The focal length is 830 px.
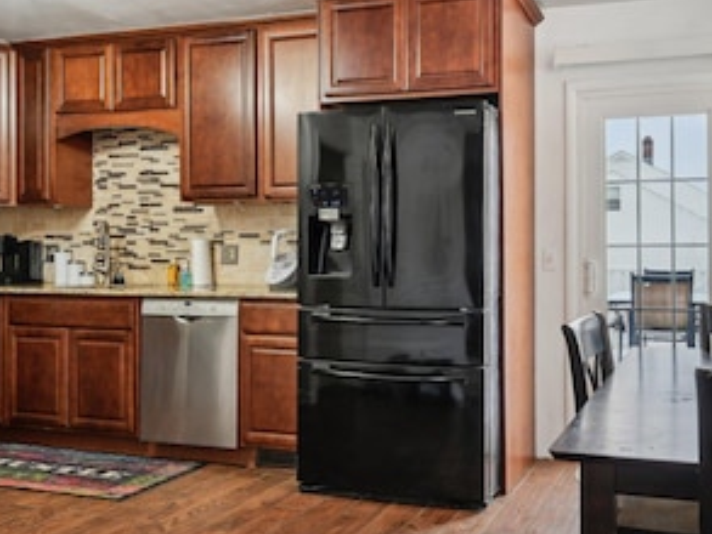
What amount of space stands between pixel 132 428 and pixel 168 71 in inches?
77.1

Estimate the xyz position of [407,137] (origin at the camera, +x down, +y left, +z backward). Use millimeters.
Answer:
(-570, -228, -3591)

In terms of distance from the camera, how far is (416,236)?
360 centimetres

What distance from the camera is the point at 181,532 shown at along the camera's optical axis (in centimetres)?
340

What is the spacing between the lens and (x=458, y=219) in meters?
3.53

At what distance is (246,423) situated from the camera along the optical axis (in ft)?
14.0

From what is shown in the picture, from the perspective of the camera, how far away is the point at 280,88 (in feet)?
14.5

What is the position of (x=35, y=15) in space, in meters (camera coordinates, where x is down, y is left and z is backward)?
(-1.37, 1.72, -4.62)

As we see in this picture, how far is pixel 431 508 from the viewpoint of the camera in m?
3.63

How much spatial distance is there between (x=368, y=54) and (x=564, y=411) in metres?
2.07

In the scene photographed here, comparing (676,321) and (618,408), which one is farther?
(676,321)

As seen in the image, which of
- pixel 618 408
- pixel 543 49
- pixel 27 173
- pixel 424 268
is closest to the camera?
pixel 618 408

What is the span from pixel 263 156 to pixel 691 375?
8.95 feet

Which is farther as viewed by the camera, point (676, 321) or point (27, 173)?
point (27, 173)

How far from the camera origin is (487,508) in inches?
140

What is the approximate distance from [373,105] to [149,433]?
2.09 m

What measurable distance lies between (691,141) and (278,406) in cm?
245

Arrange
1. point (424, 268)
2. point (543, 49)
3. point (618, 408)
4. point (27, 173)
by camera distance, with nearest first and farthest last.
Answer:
point (618, 408), point (424, 268), point (543, 49), point (27, 173)

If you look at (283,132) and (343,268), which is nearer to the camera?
(343,268)

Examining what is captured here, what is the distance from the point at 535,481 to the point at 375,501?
2.57ft

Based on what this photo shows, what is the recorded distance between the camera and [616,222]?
4179mm

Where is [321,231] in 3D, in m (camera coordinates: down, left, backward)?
(-0.17, 0.15, -3.82)

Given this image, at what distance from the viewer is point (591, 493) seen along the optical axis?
1.65m
